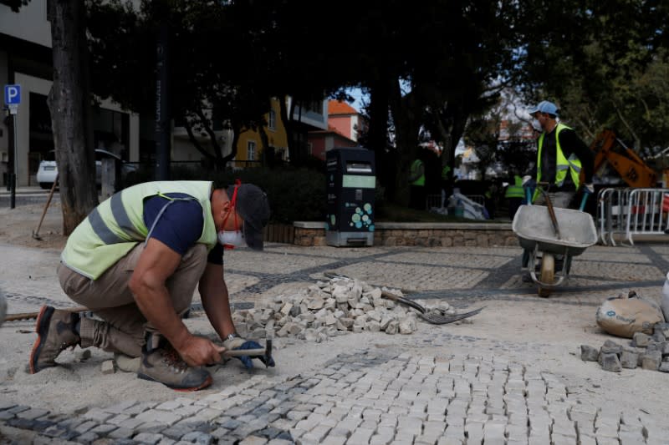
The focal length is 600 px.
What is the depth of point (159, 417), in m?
2.59
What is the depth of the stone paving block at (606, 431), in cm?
257.0
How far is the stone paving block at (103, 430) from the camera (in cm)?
243.4
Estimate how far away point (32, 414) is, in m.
2.59
